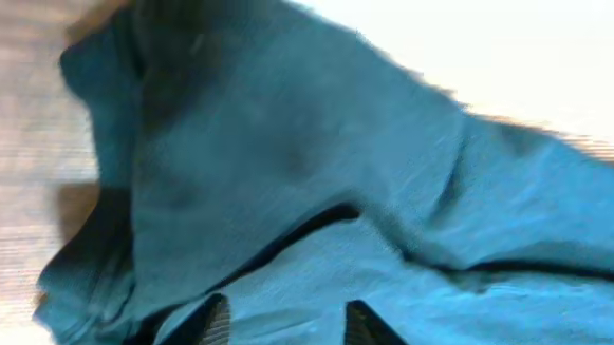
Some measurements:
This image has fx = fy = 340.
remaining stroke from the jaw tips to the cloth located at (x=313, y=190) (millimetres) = 42
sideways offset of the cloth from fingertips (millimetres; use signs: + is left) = -9
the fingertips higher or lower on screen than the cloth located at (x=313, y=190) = lower
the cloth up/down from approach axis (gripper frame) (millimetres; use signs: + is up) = 17
